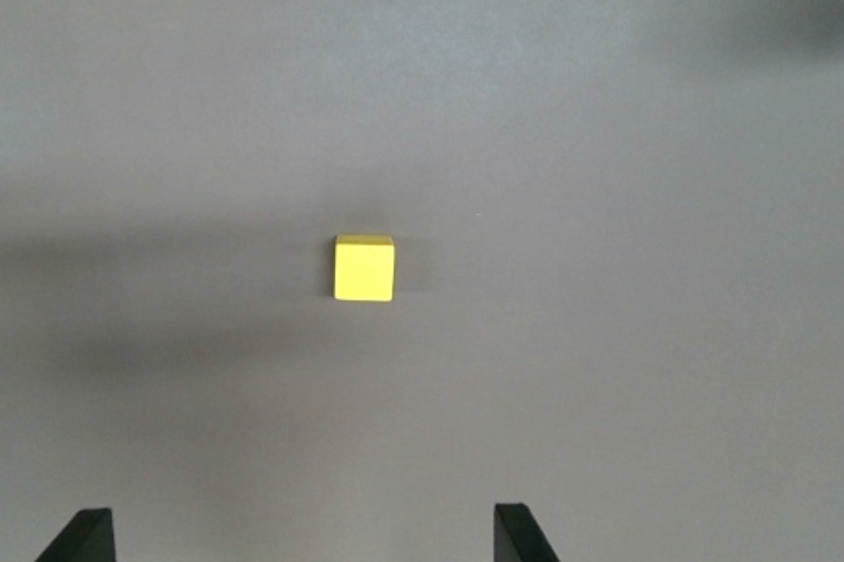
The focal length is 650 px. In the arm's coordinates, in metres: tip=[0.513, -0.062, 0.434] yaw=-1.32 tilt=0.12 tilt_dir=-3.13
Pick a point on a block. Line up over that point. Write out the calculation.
Block: at (364, 269)
Where the gripper would land: (342, 247)
Error right in the picture ≈ 0.018 m
Error up in the picture ≈ -0.019 m
Picture right, in the arm's axes = (cos(yaw), sin(yaw)) = (cos(-1.32), sin(-1.32)) = (0.248, -0.969)
Picture up, in the arm's axes = (-sin(yaw), cos(yaw)) = (0.969, 0.248)
Move = error right × picture right + error up × picture up = 0.018 × (0.248, -0.969) + (-0.019) × (0.969, 0.248) = (-0.014, -0.022) m
Target = tip + move = (0.513, -0.062) + (-0.014, -0.022) = (0.499, -0.084) m
Distance to move = √((-0.014)² + (-0.022)²) = 0.026 m
Lined up already (within 0.02 m)? 0.026 ≥ 0.02, so no
